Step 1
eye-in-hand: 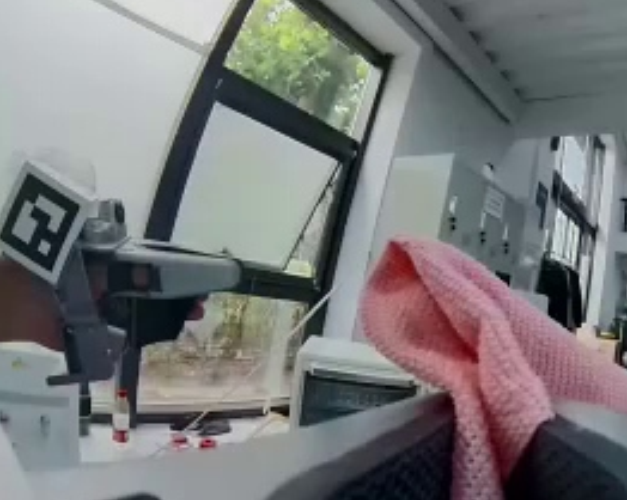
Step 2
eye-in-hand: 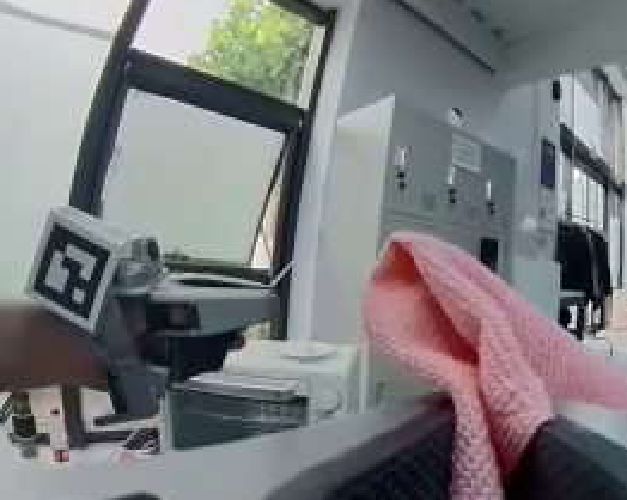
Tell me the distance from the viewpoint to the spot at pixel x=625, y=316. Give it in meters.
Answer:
about 3.80 metres
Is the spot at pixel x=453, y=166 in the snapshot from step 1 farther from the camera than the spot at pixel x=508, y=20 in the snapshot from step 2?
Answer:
no
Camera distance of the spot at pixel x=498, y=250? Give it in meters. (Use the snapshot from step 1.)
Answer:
about 1.85 metres
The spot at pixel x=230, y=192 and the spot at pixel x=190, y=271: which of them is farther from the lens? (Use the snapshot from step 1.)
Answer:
the spot at pixel x=230, y=192
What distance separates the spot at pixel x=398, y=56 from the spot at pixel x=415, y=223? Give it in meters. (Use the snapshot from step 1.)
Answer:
about 1.17 metres
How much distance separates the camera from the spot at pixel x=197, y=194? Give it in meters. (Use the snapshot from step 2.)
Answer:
about 1.86 metres
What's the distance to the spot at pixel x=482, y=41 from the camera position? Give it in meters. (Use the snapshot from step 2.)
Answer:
about 2.02 metres
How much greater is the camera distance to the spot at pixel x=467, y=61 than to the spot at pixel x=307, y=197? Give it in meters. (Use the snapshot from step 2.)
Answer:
about 0.30 metres
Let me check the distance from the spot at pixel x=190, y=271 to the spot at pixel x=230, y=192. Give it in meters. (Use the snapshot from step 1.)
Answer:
about 1.65 metres
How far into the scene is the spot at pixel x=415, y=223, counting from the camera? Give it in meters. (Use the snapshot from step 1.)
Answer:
about 1.65 metres
